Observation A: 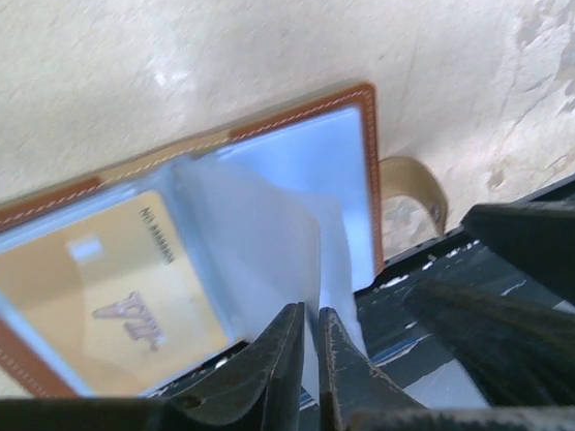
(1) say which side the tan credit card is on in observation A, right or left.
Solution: left
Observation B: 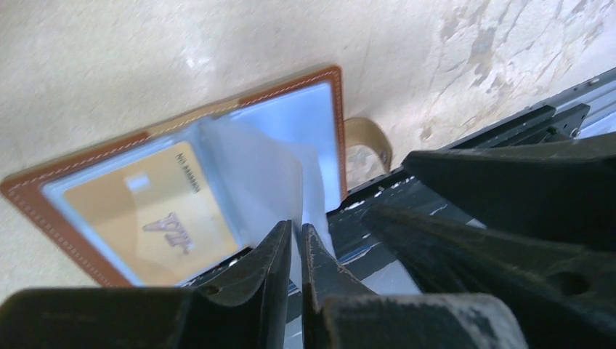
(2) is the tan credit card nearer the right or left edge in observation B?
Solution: left
